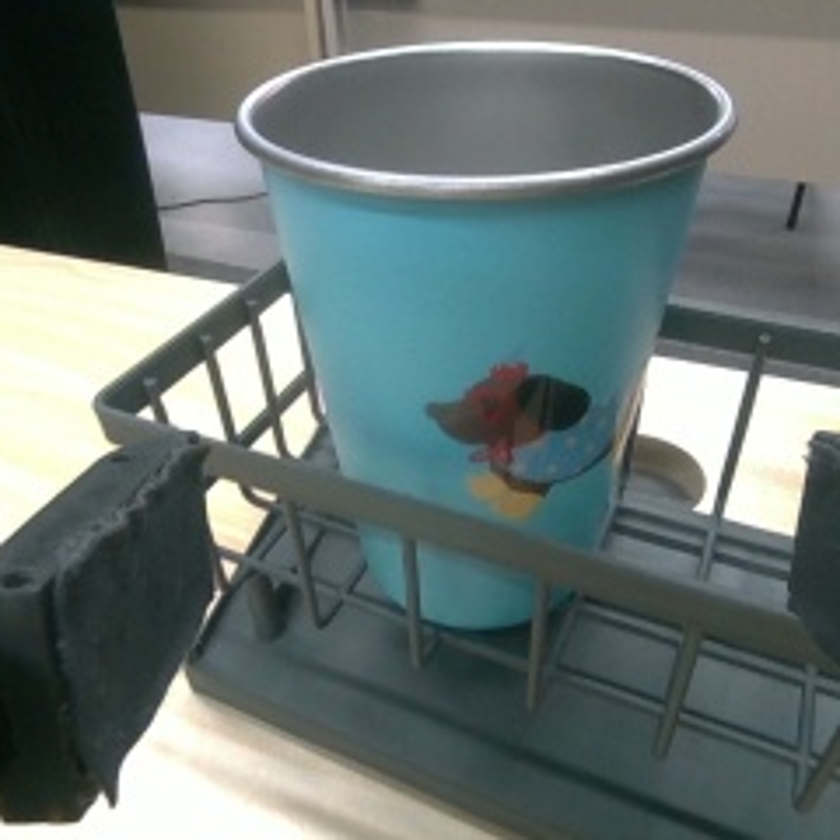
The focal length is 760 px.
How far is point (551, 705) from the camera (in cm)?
19.4
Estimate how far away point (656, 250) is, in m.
0.124
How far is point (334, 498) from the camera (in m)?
0.145
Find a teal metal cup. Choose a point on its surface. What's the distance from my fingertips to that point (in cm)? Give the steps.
Where the fingertips would meet: pixel (489, 464), depth ≈ 11.2 cm
Teal metal cup: pixel (516, 358), depth ≈ 12.6 cm
Forward = object depth - fingertip depth = 12.6 - 11.2 = 1.4 cm
Right of the fingertips ≈ 0.6 cm
Down from the fingertips ≈ -1.7 cm
Total distance = sqrt(forward^2 + right^2 + down^2) = sqrt(1.4^2 + 0.6^2 + (-1.7)^2) = 2.3 cm
